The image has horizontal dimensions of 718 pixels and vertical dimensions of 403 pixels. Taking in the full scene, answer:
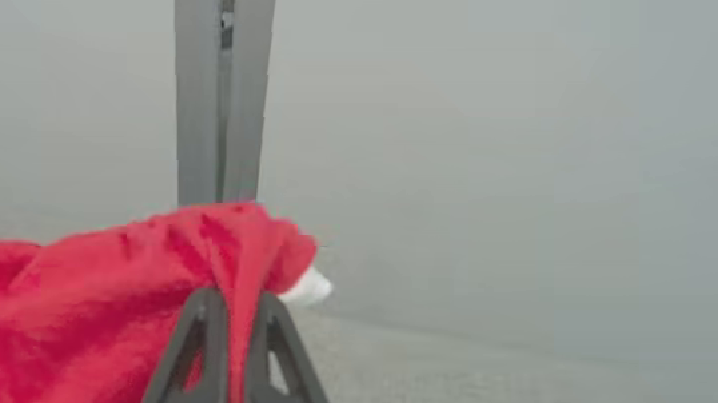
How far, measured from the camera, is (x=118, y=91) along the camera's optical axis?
559 mm

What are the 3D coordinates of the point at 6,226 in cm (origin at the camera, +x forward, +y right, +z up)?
(63.1, -36.4, -2.3)

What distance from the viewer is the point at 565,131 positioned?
564mm

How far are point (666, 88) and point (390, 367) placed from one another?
34.3 cm

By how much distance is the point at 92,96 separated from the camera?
562mm

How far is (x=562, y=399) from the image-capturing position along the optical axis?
0.322m

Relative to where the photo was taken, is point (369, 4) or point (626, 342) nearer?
point (369, 4)

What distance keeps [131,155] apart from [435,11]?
0.288m

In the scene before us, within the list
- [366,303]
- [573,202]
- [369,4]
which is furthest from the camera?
[366,303]

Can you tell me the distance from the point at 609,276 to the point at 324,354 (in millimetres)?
385

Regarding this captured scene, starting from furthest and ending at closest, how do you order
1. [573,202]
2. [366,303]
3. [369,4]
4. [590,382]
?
[366,303], [573,202], [369,4], [590,382]

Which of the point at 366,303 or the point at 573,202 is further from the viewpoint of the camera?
the point at 366,303

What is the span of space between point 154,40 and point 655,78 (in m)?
0.381

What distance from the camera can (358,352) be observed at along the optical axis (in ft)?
1.063

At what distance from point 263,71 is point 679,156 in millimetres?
329

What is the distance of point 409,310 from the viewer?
66.5 cm

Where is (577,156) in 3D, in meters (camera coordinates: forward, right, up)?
(0.574, 0.167, 0.034)

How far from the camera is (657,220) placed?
0.599m

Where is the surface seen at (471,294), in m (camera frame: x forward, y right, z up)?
(0.650, 0.102, -0.088)

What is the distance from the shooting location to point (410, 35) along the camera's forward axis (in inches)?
20.92

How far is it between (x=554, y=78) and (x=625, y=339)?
0.884 feet

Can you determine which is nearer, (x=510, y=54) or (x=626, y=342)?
(x=510, y=54)

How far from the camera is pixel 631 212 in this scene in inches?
23.48
